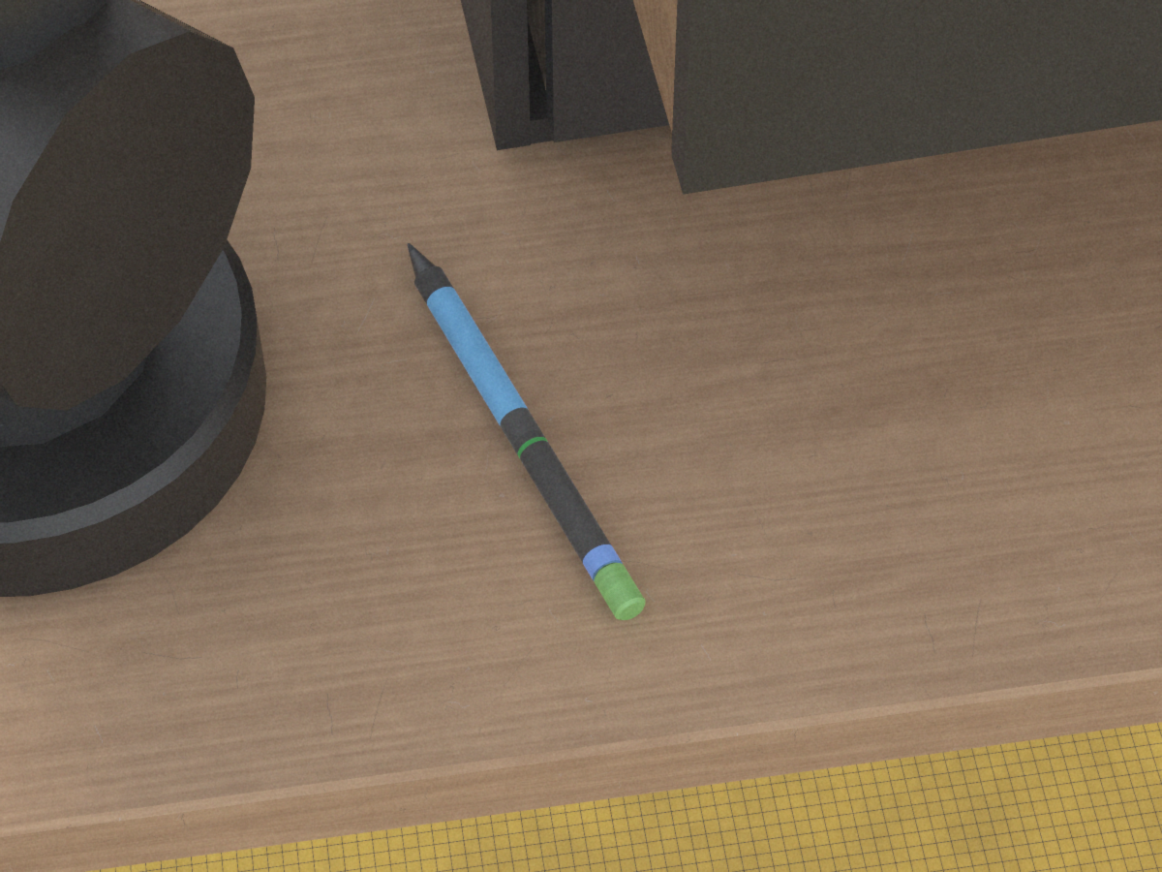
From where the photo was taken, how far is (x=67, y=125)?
62.3 centimetres

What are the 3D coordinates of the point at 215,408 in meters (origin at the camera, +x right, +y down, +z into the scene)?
(-0.101, -0.008, 0.739)

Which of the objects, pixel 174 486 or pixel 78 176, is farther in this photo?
pixel 174 486

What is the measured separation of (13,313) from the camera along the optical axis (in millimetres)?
641

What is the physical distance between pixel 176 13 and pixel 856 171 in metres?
0.228

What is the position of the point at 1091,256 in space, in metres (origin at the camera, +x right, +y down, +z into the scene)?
(0.155, -0.055, 0.814)

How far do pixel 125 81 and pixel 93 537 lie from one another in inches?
5.73

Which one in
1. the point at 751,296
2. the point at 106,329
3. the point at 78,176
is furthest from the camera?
the point at 751,296

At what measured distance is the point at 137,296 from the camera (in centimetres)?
68.9

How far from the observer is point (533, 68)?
84.5cm

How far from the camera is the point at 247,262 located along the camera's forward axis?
81.4 centimetres

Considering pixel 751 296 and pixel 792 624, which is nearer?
pixel 792 624

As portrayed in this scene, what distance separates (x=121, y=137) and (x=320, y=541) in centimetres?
15.4

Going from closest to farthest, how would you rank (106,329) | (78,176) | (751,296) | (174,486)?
(78,176) → (106,329) → (174,486) → (751,296)

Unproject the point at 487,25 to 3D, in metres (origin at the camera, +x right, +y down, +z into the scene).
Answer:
(-0.028, -0.123, 0.805)

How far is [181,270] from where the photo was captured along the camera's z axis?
70.2 centimetres

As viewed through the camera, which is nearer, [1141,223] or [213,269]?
[213,269]

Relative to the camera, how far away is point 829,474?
768 mm

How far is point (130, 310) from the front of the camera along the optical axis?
0.688 meters

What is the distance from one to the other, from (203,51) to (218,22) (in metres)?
0.216

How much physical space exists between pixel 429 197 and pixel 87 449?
0.152 m

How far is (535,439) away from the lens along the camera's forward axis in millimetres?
764

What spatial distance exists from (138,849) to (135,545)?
83 millimetres
